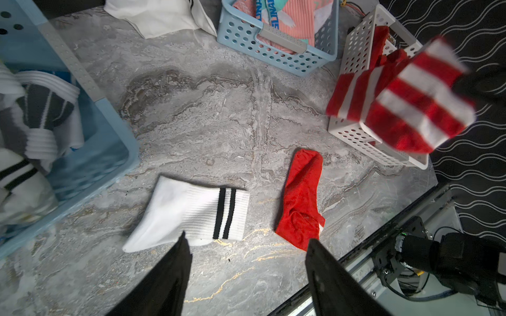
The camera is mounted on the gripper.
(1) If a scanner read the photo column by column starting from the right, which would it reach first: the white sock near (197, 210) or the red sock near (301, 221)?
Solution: The red sock.
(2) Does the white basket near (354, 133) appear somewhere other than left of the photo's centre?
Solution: Yes.
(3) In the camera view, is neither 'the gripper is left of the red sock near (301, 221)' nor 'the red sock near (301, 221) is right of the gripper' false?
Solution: Yes.
